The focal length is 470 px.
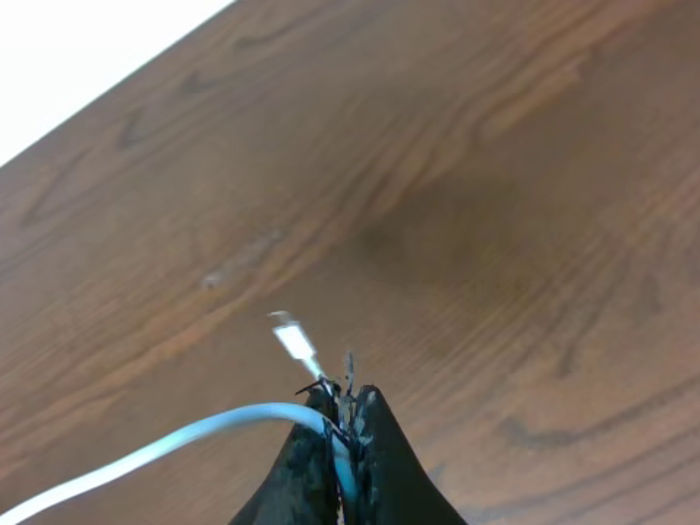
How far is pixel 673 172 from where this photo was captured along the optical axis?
348 millimetres

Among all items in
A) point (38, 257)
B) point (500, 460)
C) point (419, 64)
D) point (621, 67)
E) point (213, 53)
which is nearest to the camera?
point (500, 460)

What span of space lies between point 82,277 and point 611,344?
458mm

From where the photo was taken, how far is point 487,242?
1.192ft

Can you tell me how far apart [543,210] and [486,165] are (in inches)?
2.33

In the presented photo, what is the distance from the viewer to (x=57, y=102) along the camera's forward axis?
0.531m

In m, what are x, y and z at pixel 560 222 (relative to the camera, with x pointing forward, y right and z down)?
(0.356, 0.157, -0.030)

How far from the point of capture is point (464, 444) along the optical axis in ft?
1.041

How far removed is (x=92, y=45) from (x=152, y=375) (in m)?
0.370

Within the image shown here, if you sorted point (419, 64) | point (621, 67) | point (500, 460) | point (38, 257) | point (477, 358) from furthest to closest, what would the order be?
point (38, 257) > point (419, 64) > point (621, 67) > point (477, 358) > point (500, 460)

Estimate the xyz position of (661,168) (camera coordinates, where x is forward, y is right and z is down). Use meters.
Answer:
(0.351, 0.229, -0.069)

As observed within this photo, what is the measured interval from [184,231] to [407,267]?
0.706ft

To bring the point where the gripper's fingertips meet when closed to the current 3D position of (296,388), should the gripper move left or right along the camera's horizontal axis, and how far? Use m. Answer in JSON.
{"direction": "left", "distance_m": 0.038}

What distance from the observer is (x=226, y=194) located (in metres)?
0.445

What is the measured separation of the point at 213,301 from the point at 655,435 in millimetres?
333

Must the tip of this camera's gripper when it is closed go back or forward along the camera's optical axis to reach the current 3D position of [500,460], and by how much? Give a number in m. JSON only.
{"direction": "forward", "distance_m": 0.213}

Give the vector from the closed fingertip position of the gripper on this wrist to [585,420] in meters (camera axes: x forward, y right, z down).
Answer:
(0.210, 0.153, 0.067)

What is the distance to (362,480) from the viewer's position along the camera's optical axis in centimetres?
6.6

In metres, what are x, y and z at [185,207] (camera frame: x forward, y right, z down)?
(0.452, -0.159, -0.053)

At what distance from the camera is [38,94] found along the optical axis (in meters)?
0.514

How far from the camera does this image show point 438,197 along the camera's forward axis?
38.8cm

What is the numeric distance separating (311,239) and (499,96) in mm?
203

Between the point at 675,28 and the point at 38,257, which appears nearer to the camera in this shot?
the point at 675,28

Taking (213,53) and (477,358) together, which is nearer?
(477,358)

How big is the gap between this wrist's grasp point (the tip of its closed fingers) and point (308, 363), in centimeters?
27.4

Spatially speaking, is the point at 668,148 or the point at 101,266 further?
the point at 101,266

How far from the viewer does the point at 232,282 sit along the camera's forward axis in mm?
408
